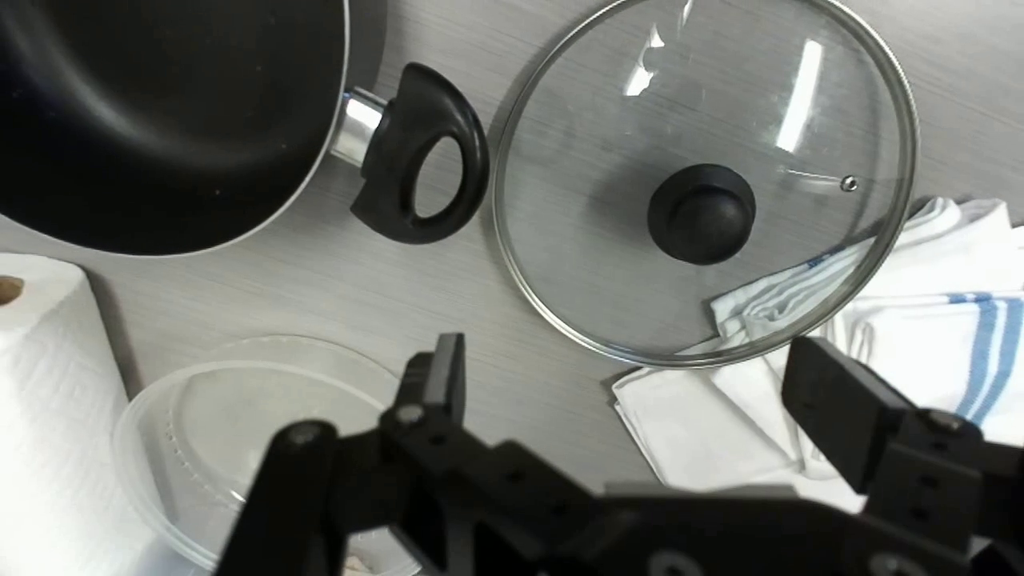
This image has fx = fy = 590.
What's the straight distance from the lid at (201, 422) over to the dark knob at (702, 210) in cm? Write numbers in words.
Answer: forty-four centimetres
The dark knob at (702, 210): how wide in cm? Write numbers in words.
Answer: five centimetres
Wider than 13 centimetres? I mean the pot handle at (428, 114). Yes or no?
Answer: no
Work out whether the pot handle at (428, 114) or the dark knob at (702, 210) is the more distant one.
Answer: the dark knob
